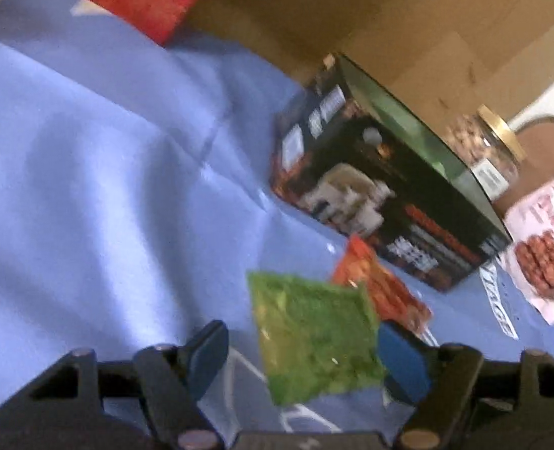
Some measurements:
<question>What is the depth value of pixel (352, 0)? Roughly is fine. Tell me briefly.</question>
<answer>Pixel (352, 0) sits 37 centimetres from the camera.</answer>
<question>Pixel (178, 291): less than 8 centimetres from camera?</question>
<answer>no</answer>
<question>please estimate depth for pixel (243, 383)
Roughly is fine. Tell me briefly.</question>
<answer>The picture puts pixel (243, 383) at a depth of 15 centimetres.</answer>
<question>Which of pixel (55, 45) or pixel (324, 417) is the shorter distance from the camera? Answer in a sentence.</question>
<answer>Of pixel (55, 45) and pixel (324, 417), the shallower in depth is pixel (324, 417).</answer>
<question>Distance from pixel (352, 0) to pixel (324, 417)? Roughly is fine. Tell me briefly.</question>
<answer>The estimated distance from pixel (352, 0) to pixel (324, 417) is 41 centimetres.</answer>
<question>What's the z-distance of pixel (77, 85) from the camera? Roughly is fine. Tell me briefly.</question>
<answer>In camera coordinates, pixel (77, 85) has a depth of 19 centimetres.</answer>
